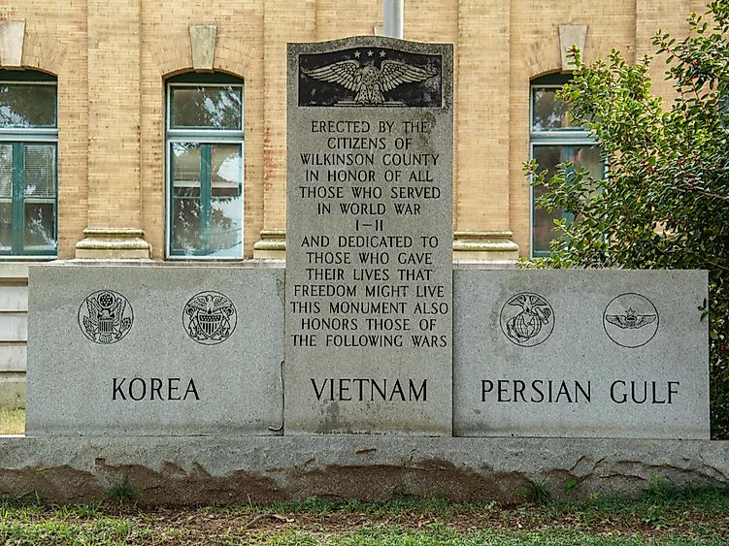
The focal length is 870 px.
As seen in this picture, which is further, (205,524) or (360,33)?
(360,33)

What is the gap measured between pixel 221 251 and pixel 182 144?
5.81ft

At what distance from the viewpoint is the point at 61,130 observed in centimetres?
1308

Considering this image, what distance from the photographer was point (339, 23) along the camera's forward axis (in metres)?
13.3

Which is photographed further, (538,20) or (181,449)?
(538,20)

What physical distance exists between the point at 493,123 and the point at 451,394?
7904mm

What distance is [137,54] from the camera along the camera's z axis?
13.0 m

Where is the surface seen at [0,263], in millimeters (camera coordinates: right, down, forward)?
(-5397, -144, 12966)

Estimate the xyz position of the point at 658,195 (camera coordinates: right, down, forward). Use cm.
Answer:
(225, -59, 665)

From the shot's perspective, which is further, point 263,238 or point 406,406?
point 263,238

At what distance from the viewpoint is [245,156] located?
13.3 meters

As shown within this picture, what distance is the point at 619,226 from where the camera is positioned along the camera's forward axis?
7.47 metres

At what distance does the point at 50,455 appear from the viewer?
225 inches

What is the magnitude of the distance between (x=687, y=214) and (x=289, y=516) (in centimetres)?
368

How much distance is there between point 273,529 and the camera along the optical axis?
5.25 m

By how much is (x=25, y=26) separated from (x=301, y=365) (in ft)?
31.2

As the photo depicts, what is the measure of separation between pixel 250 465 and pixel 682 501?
110 inches

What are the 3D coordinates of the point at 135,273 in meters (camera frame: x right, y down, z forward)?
(-1.56, 0.01, 5.95)

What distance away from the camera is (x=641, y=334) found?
5.97 m

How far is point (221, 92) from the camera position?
13476mm

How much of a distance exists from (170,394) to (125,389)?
30 centimetres
